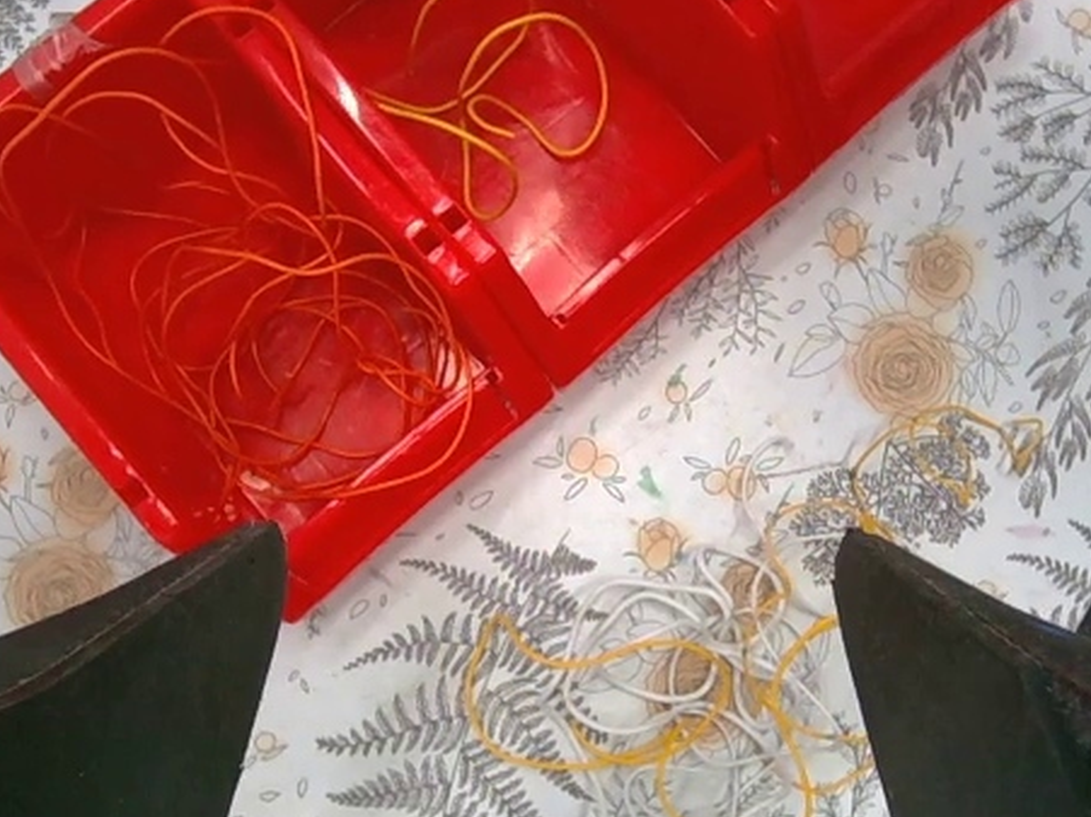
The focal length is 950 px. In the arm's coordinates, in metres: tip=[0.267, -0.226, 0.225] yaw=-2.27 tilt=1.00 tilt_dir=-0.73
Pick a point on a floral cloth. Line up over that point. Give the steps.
Floral cloth: pixel (1048, 238)
Where the gripper would land: (538, 555)
Error right in the picture ≈ 0.198 m
Error up in the picture ≈ 0.125 m
Picture right, in the arm's axes = (cos(yaw), sin(yaw)) = (cos(-2.27), sin(-2.27)) = (-0.644, -0.765)
Picture up, in the arm's axes = (-sin(yaw), cos(yaw)) = (0.765, -0.644)
Move = error right · picture right + error up · picture up = 0.198 · (-0.644, -0.765) + 0.125 · (0.765, -0.644) = (-0.032, -0.232) m
Target = tip + move = (0.267, -0.226) + (-0.032, -0.232) = (0.235, -0.458) m
Distance to move = √((-0.032)² + (-0.232)²) = 0.234 m
Lined up to begin with (within 0.02 m)? 0.234 ≥ 0.02, so no
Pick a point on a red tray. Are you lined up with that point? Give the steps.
Red tray: pixel (746, 68)
Where the gripper would land: (538, 555)
Error right in the picture ≈ 0.062 m
Error up in the picture ≈ 0.154 m
Picture right, in the arm's axes = (cos(yaw), sin(yaw)) = (cos(-2.27), sin(-2.27)) = (-0.644, -0.765)
Picture up, in the arm's axes = (-sin(yaw), cos(yaw)) = (0.765, -0.644)
Move = error right · picture right + error up · picture up = 0.062 · (-0.644, -0.765) + 0.154 · (0.765, -0.644) = (0.078, -0.147) m
Target = tip + move = (0.267, -0.226) + (0.078, -0.147) = (0.345, -0.373) m
Distance to move = √(0.078² + (-0.147)²) = 0.166 m
Lined up (within 0.02 m)? 0.166 ≥ 0.02, so no
